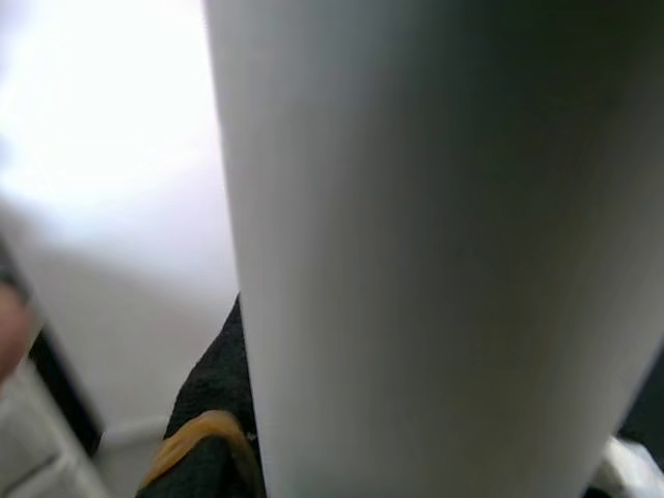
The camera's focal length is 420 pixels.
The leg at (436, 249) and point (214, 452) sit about 0.04 meters from each other.
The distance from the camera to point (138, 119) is 0.83 meters.
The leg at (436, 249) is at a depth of 0.05 meters.
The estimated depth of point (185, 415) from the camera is 0.06 meters.
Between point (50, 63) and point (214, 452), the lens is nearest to point (214, 452).
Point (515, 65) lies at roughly 0.04 meters from the camera.
